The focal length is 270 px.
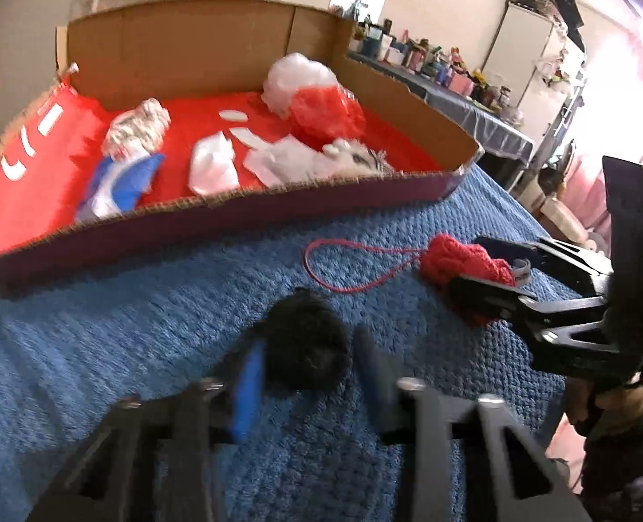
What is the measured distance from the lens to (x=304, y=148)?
0.677 ft

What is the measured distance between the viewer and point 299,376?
9.8 cm

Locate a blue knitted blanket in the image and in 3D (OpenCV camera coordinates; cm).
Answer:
(87, 332), at (-10.7, 3.3, 8.9)

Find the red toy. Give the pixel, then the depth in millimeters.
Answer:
(448, 256), 157 millimeters

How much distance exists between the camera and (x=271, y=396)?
10.1 cm

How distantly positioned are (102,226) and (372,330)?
135 millimetres

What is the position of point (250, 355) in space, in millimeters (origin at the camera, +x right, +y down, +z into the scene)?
(-24, 33, 89)

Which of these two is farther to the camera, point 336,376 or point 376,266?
point 376,266

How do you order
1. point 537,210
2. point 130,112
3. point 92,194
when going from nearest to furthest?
point 92,194
point 130,112
point 537,210

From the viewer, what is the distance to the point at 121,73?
0.191m

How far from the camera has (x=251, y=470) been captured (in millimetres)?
79

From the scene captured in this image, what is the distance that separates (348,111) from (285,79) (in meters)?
0.099

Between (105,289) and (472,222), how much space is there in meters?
0.290

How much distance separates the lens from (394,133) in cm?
26.5

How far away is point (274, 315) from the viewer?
10.5cm

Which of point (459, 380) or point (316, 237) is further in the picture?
point (316, 237)

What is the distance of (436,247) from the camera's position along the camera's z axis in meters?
0.163

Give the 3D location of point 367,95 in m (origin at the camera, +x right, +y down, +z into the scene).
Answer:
(0.057, -0.197, 0.281)

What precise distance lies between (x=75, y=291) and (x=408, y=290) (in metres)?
0.187
